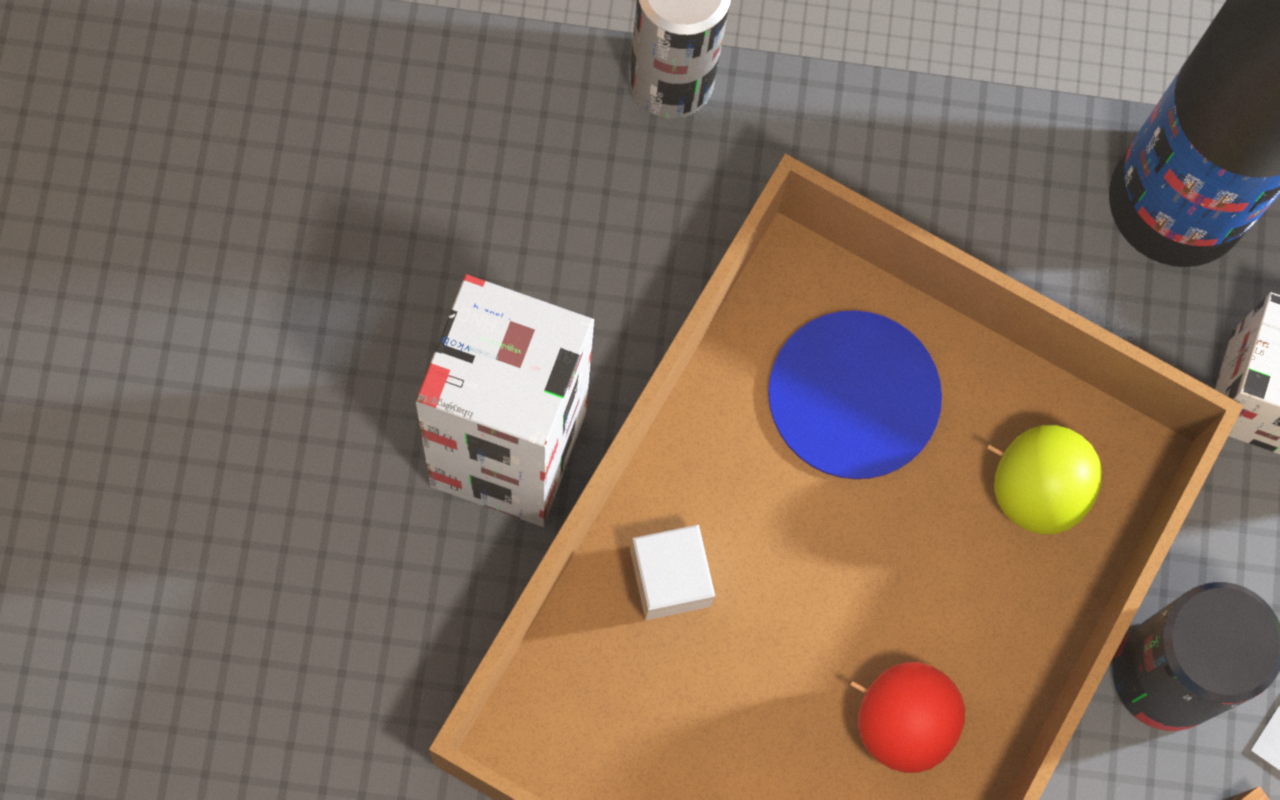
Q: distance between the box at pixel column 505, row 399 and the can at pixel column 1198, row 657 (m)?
0.40 meters

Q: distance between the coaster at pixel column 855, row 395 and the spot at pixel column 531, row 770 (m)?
0.29 meters

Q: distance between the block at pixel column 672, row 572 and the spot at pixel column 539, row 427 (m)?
0.18 meters

